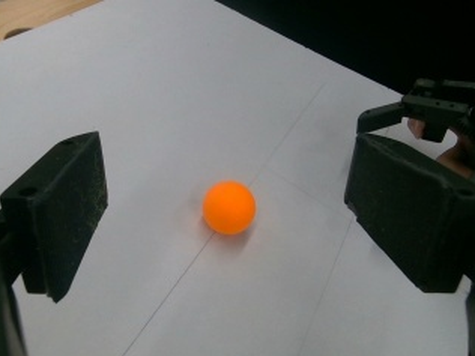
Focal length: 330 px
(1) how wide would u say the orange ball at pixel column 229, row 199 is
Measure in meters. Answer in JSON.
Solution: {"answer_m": 0.037}
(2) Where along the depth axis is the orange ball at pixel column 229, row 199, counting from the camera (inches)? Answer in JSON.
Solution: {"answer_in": 9.1}
